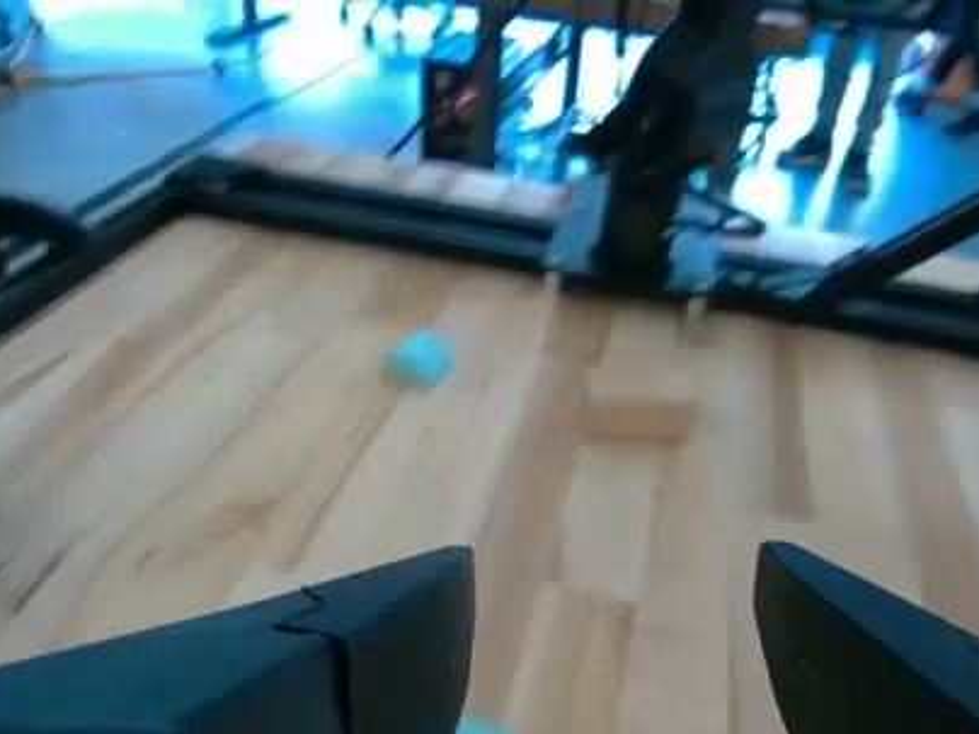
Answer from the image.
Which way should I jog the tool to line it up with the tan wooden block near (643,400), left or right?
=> right
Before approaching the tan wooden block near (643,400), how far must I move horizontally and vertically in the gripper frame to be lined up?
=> Right by 47 mm; down by 75 mm.
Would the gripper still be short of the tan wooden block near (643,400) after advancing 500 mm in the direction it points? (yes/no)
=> No.
